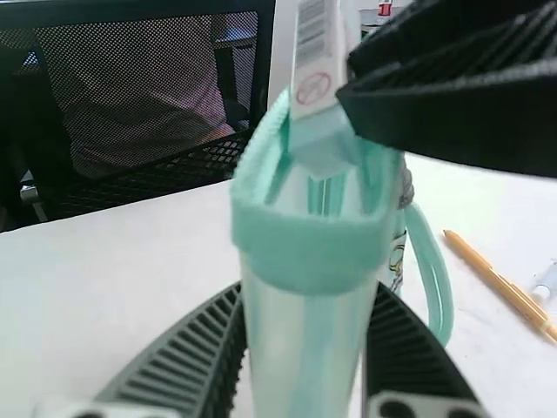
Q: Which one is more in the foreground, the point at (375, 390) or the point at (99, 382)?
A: the point at (375, 390)
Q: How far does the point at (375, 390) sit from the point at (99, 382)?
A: 23cm
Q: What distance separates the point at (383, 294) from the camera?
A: 11cm
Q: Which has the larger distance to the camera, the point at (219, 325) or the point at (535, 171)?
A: the point at (219, 325)
